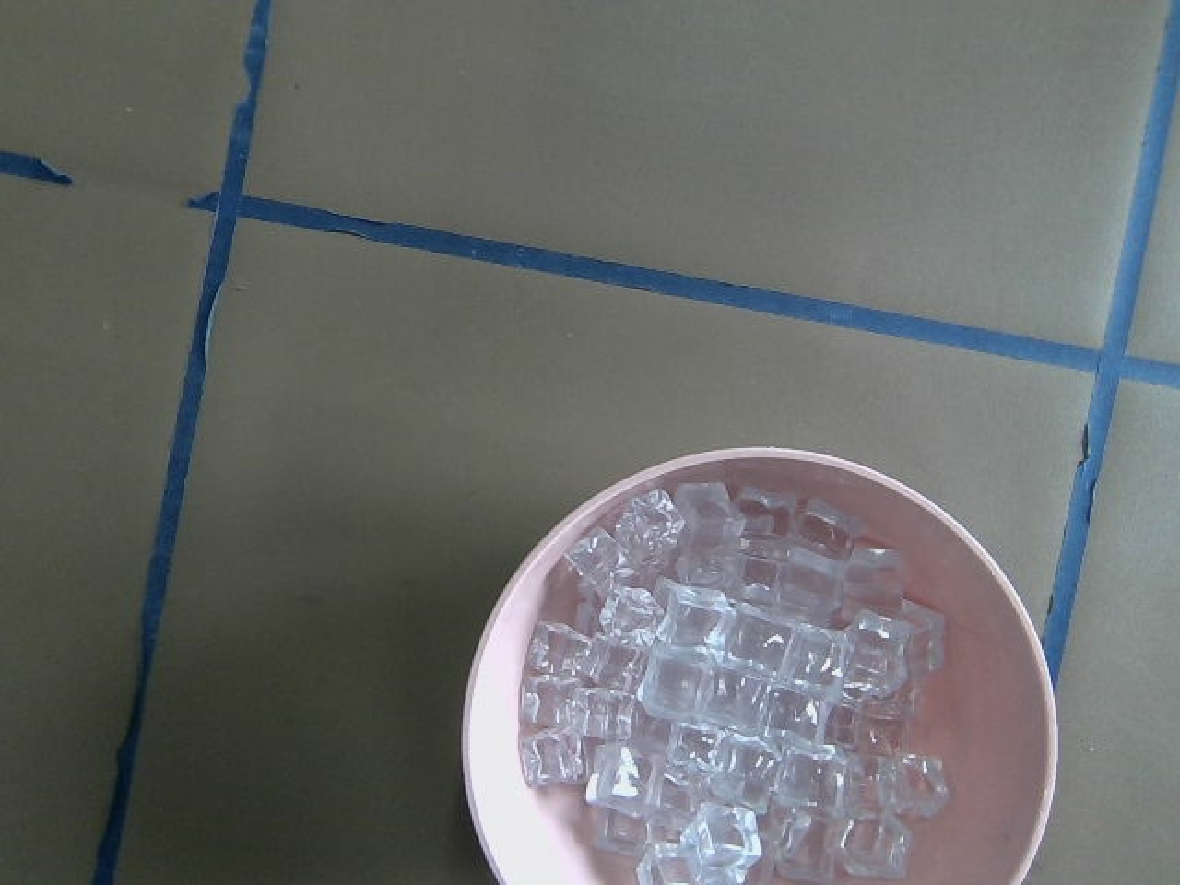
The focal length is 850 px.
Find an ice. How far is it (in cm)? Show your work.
Position in the image: (550, 755)
Edges: (522, 759), (581, 754)
Span in the image = sqrt((581 - 522)^2 + (759 - 754)^2) = 59 px
Physical span: about 2.3 cm
Depth = focal length * physical span / span in the image = 850 * 2.3 / 59 = 33.1 cm
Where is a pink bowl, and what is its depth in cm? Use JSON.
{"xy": [989, 719], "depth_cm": 31.7}
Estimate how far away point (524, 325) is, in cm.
38.6
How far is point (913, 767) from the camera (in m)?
0.334
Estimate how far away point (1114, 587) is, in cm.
38.0
